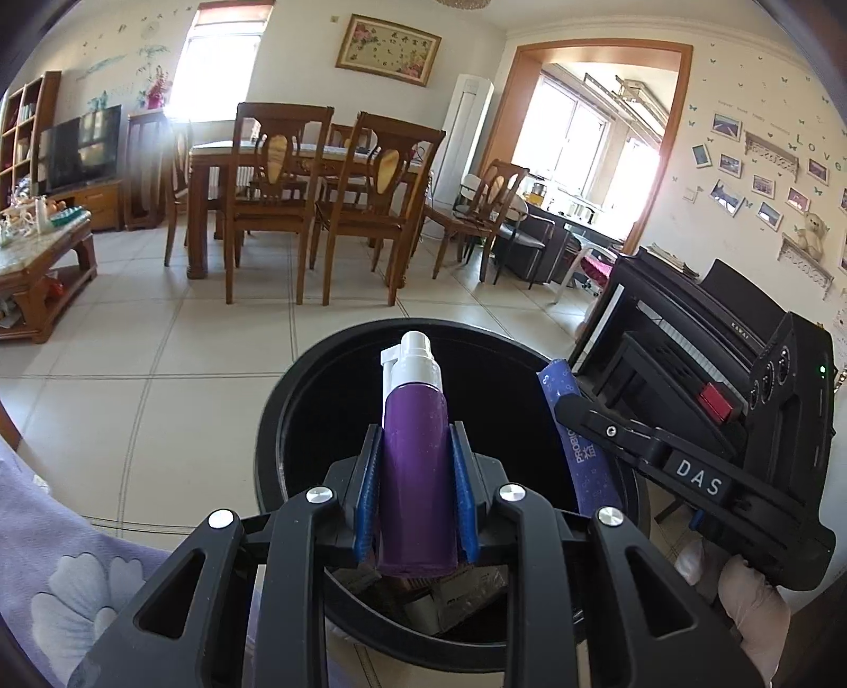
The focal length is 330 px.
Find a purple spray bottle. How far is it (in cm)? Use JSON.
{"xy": [416, 476], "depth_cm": 9.7}
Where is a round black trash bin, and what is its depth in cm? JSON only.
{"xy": [492, 392], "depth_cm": 33.2}
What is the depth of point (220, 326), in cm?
133.2
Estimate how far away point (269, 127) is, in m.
1.05
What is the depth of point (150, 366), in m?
1.01
